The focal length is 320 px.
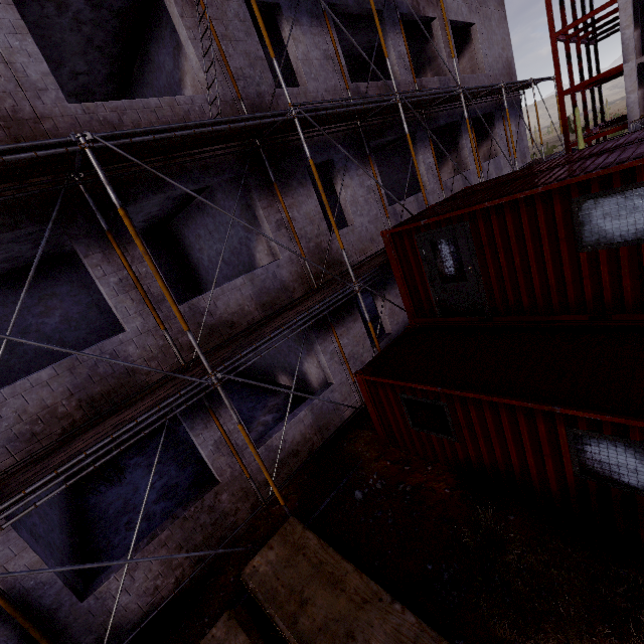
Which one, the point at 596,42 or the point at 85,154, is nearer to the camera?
the point at 85,154

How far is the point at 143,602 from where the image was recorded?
21.1 ft

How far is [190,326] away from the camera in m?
7.05

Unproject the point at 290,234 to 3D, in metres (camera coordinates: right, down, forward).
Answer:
(-0.86, -2.36, 8.73)

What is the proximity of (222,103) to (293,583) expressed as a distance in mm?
9748

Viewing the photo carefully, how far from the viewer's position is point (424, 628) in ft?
13.0

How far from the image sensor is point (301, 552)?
5469mm

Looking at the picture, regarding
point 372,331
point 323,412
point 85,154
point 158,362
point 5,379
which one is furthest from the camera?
point 5,379

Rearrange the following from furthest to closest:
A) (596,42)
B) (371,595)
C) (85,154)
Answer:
1. (596,42)
2. (85,154)
3. (371,595)

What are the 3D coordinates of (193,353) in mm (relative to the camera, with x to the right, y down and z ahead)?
(-2825, 698, 7090)

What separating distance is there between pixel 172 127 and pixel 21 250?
654 cm

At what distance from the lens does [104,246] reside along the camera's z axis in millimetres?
6059

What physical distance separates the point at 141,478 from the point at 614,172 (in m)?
14.2

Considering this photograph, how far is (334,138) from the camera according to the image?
9789 mm

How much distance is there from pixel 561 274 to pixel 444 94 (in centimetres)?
805

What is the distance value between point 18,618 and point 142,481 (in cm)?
574

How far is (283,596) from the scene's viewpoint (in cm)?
493

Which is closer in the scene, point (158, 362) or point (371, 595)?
point (371, 595)

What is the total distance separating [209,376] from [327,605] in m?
3.81

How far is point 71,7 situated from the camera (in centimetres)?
712

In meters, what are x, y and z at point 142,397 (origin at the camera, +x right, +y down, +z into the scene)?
(-3.35, 1.42, 6.00)

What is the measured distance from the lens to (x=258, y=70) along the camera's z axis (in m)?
8.15

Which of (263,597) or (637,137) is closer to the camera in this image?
(263,597)
